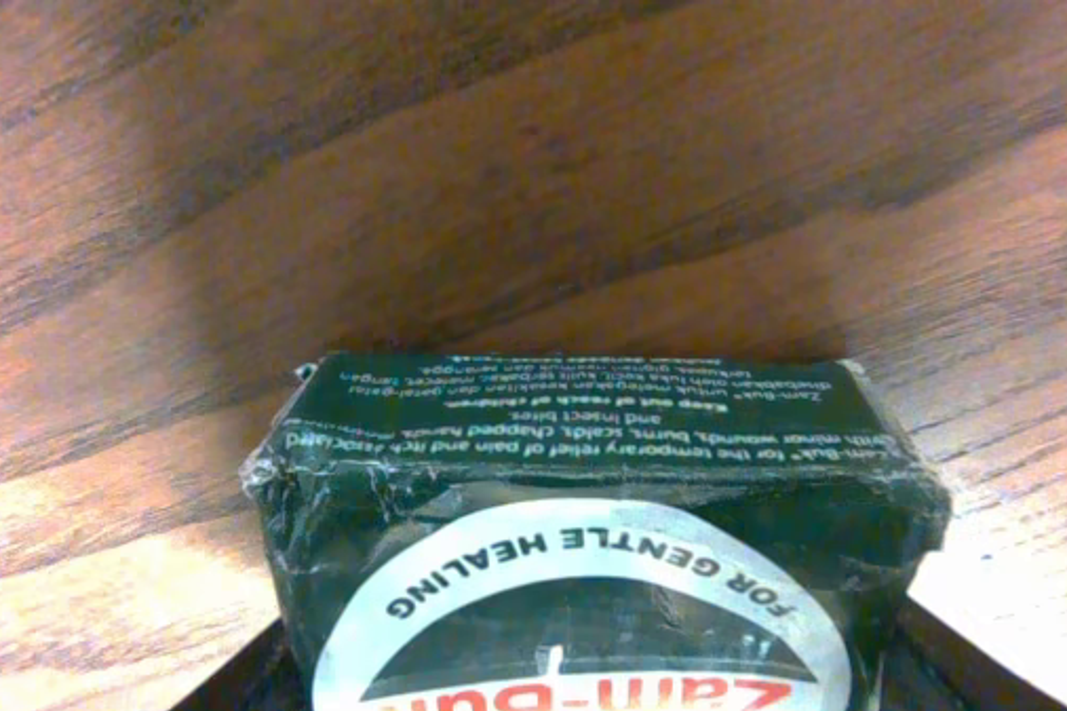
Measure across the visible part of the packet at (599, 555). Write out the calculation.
Actual span ≈ 6.1 cm
Edge pixels: (268, 555), (920, 555)
Span in pixels = 920 - 268 = 652 px
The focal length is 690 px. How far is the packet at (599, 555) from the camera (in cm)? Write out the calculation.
Distance from the camera = focal length · actual span / span in pixels = 690 · 6.1 / 652 = 6.5 cm
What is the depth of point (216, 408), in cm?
8.5
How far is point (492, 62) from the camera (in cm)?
6.8
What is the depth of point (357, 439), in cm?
6.2
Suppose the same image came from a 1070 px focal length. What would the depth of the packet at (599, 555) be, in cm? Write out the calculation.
Distance from the camera = focal length · actual span / span in pixels = 1070 · 6.1 / 652 = 10.0 cm
